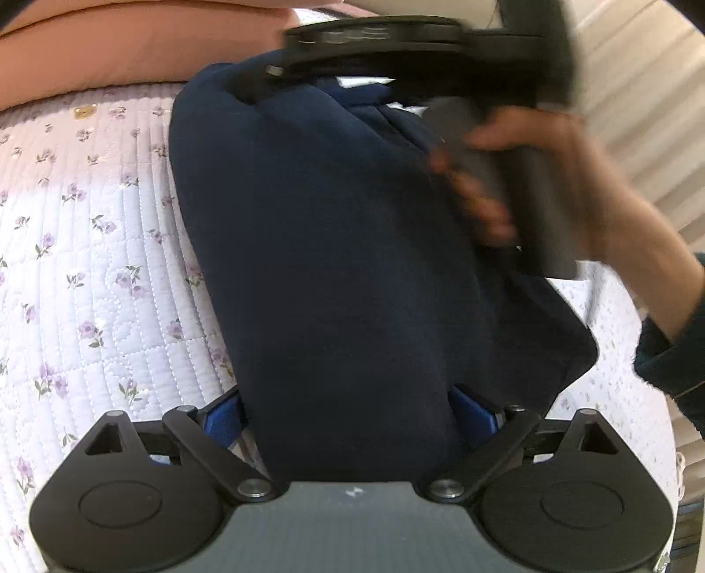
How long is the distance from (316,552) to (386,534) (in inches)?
0.48

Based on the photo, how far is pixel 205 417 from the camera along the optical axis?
96 millimetres

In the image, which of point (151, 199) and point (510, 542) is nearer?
point (510, 542)

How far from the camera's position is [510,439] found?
0.243ft

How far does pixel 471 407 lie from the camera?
0.391 ft

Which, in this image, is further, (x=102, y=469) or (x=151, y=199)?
(x=151, y=199)

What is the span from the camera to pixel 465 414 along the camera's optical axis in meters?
0.124

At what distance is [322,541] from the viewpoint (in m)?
0.043

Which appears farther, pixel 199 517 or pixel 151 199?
pixel 151 199

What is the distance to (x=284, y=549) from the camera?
4.1cm

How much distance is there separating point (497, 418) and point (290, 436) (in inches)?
3.11

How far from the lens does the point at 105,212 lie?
0.170 metres

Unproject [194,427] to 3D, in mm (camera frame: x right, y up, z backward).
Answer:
(-43, -34, -80)

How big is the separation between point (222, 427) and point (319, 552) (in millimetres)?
74

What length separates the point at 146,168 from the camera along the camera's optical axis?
20.0 cm

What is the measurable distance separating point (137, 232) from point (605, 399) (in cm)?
63.8

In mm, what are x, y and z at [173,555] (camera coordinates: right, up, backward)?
(-28, -40, -35)

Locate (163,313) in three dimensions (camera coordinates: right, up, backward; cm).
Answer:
(-10.8, -0.4, -17.0)

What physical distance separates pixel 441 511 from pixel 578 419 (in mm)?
57

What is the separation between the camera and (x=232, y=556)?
3.8 cm
